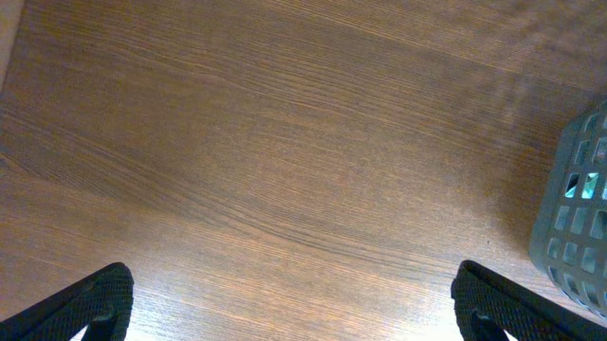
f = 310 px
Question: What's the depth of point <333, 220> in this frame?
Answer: 0.368 metres.

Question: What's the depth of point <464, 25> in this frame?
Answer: 0.367 metres.

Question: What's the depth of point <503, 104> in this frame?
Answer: 0.365 metres.

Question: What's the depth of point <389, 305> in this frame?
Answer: 0.366 metres.

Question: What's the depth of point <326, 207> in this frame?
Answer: 0.368 metres.

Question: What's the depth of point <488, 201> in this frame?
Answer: 0.365 metres.

